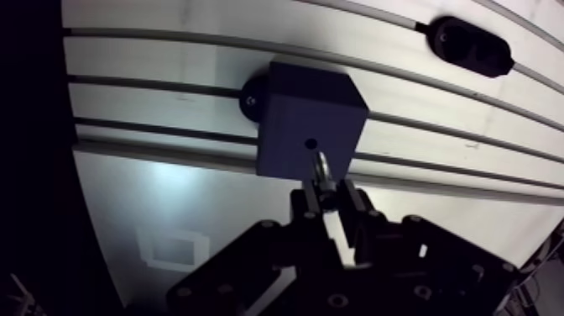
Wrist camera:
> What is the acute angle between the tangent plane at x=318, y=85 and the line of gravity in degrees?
4°
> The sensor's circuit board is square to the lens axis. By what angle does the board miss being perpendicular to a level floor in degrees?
57°
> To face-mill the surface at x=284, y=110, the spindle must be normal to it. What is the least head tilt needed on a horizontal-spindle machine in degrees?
90°
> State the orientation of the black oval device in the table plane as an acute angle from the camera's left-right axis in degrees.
12°
